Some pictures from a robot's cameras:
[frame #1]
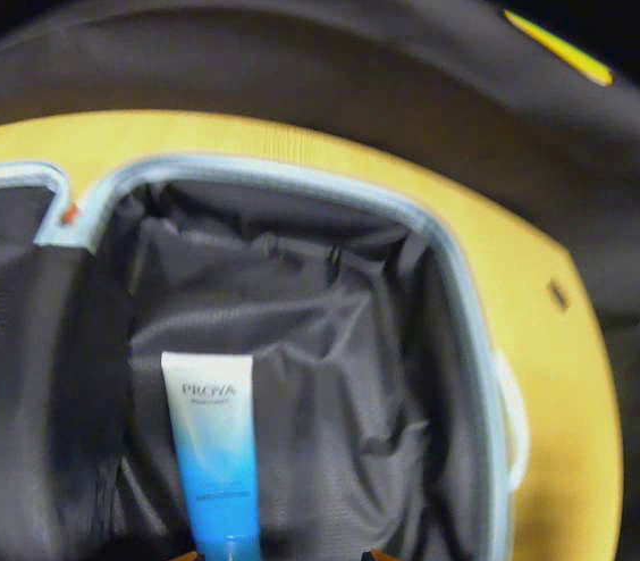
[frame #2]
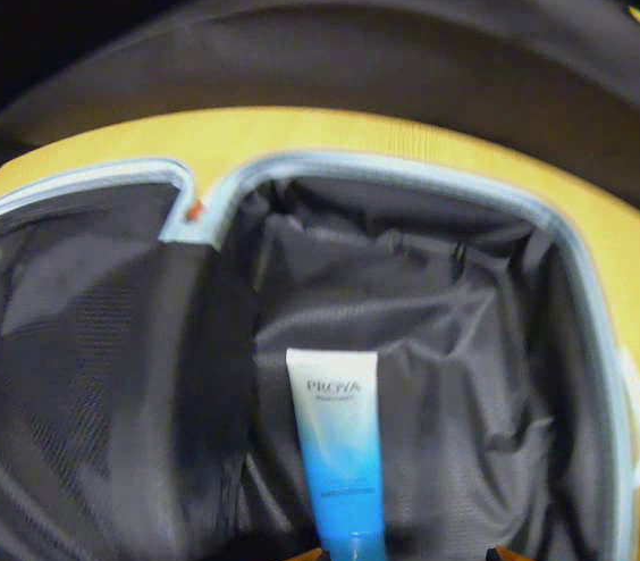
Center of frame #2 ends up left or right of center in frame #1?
left
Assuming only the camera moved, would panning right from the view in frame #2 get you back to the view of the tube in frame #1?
yes
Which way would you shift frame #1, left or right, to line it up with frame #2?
right
